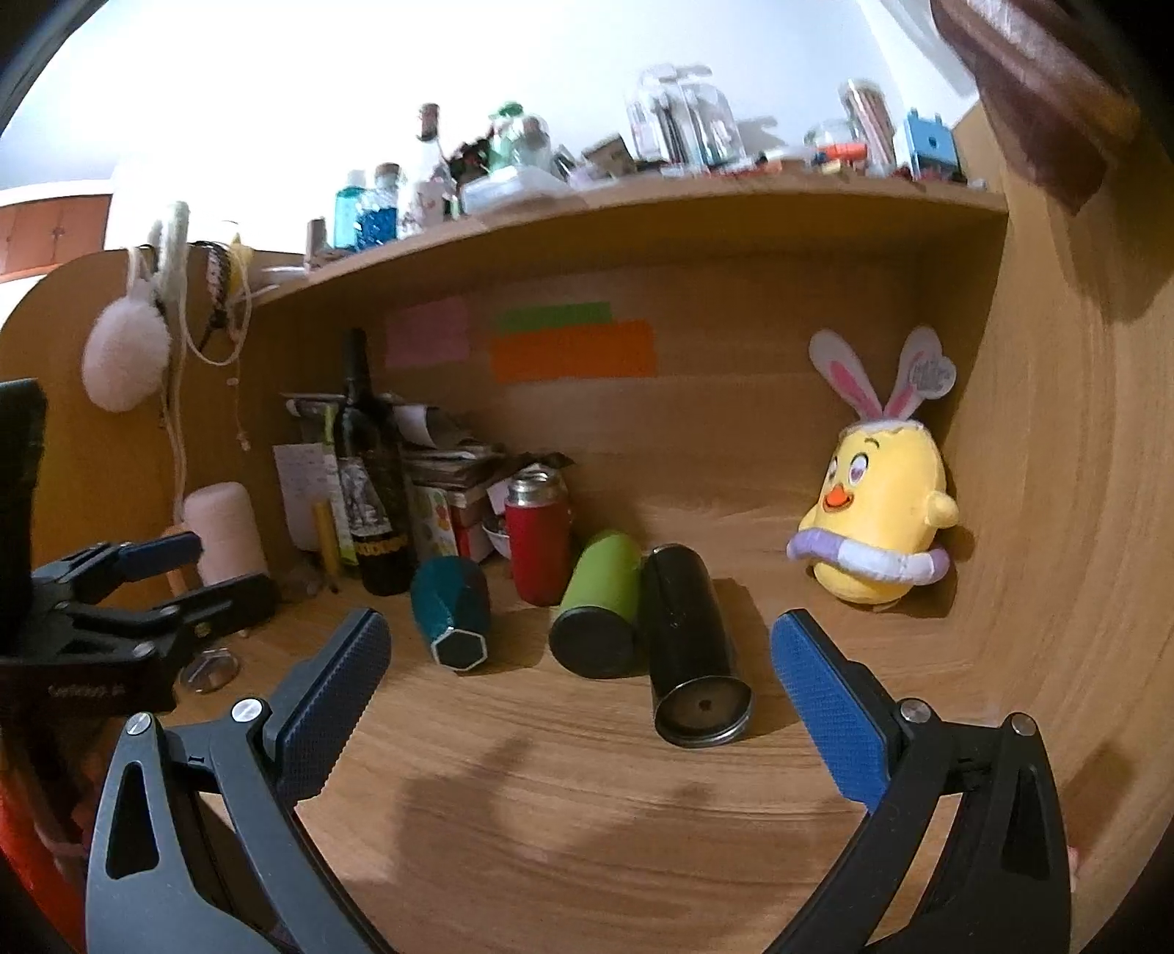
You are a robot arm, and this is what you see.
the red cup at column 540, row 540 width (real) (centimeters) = 6.2
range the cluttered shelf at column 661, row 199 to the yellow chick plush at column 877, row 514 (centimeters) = 30.0
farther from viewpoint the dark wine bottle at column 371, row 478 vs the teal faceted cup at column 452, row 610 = dark wine bottle
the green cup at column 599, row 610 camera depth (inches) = 12.4
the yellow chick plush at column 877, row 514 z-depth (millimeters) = 323
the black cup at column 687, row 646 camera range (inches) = 10.5
